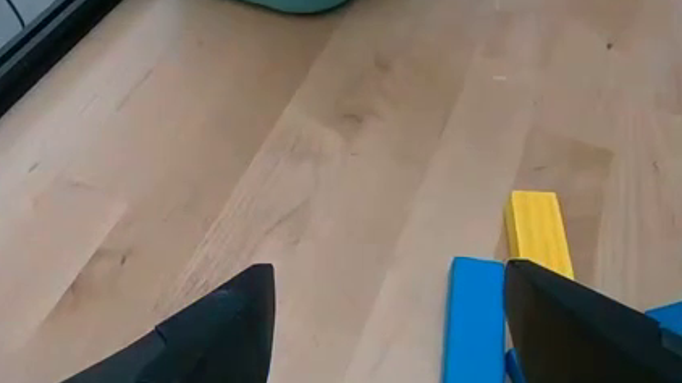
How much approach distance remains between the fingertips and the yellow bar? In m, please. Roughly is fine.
Around 0.13 meters

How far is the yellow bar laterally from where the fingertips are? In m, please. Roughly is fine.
Right: 0.08 meters

